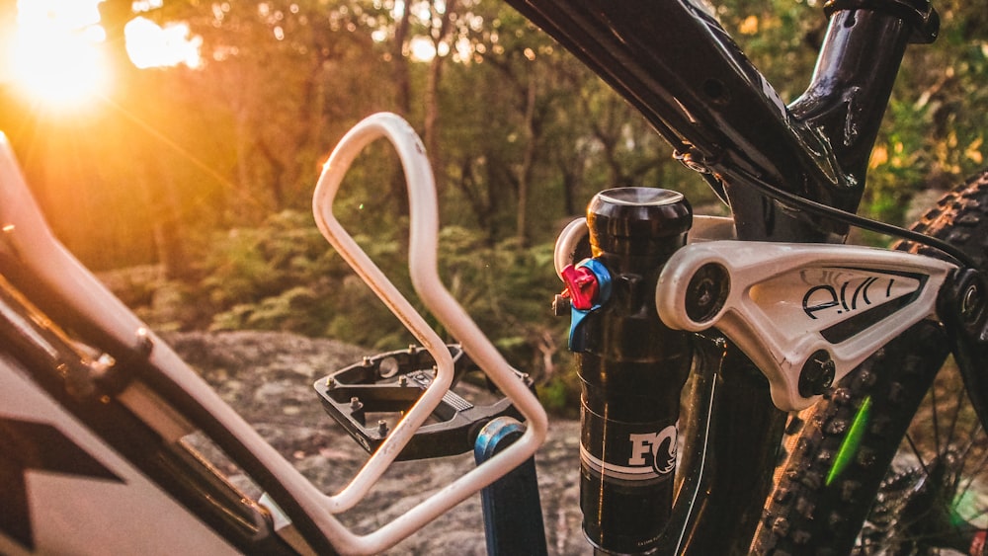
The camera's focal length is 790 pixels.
gripper opening for the white painted metal seen at (x=803, y=303): 0.08 metres
larger object (the blue anodized part seen at (x=597, y=305) vs the pedal platform): the pedal platform
true distance the blue anodized part seen at (x=597, y=305) to the white painted metal seen at (x=803, y=303): 0.11 metres
